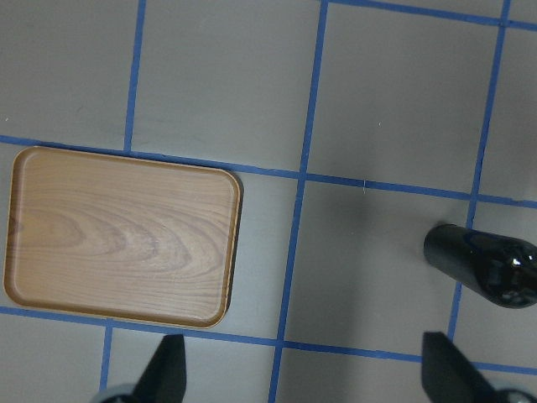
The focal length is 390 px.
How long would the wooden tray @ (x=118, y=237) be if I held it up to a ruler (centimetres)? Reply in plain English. About 31.1 centimetres.
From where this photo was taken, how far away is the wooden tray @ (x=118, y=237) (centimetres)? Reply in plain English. Somewhere near 53.8 centimetres.
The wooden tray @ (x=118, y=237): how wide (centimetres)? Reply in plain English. Approximately 22.1 centimetres.
